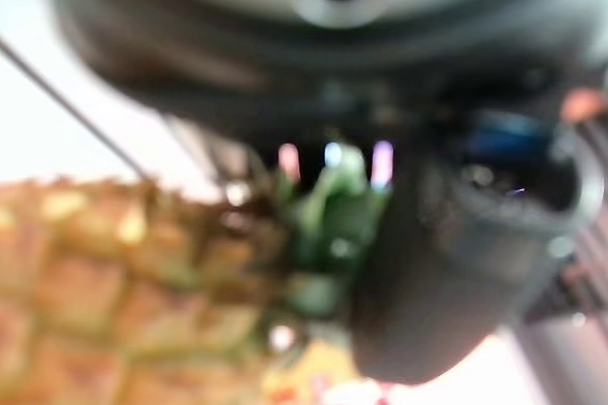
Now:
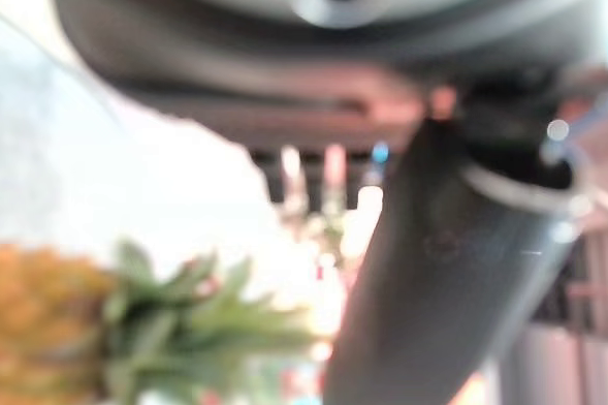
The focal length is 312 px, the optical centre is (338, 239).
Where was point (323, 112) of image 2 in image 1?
moved
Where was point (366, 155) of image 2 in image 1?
on the gripper
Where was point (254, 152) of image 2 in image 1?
on the gripper
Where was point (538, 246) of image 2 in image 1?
moved
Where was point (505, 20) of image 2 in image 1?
on the gripper
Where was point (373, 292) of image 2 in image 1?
moved
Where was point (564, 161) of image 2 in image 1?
on the gripper
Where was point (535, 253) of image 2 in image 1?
moved
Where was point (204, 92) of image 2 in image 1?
on the gripper
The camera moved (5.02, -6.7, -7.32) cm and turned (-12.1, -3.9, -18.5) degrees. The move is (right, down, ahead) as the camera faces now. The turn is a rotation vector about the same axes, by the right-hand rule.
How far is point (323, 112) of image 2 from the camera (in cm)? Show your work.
Match in image 1: it moved, so can't triangulate
Depth by eye ≈ 6.1 cm
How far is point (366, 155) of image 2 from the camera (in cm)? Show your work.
Match in image 1: it moves with the camera, so can't triangulate
Depth by eye ≈ 10.6 cm
